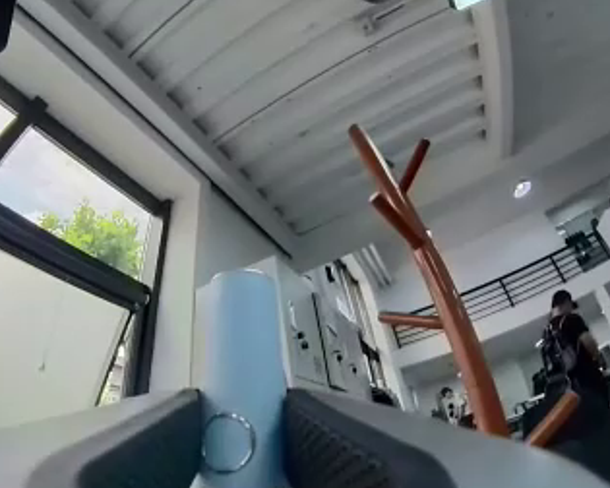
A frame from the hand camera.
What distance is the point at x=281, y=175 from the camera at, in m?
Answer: The image puts the point at x=281, y=175 at a depth of 2.15 metres.
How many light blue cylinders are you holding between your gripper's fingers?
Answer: I'm holding one light blue cylinder.
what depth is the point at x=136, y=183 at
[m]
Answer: The scene depth at the point at x=136, y=183 is 1.55 metres.
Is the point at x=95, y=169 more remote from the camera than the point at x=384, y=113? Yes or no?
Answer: no
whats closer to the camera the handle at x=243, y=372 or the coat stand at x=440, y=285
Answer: Weighing the handle at x=243, y=372 against the coat stand at x=440, y=285 for camera distance, the nearer is the handle.
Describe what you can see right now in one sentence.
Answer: I see a light blue cylindrical object between my dark gripper fingers, with a reddish-brown coat stand, white lockers, a window, a railed balcony and a person wearing a backpack in a bright room beyond.
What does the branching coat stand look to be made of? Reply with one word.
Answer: Wood
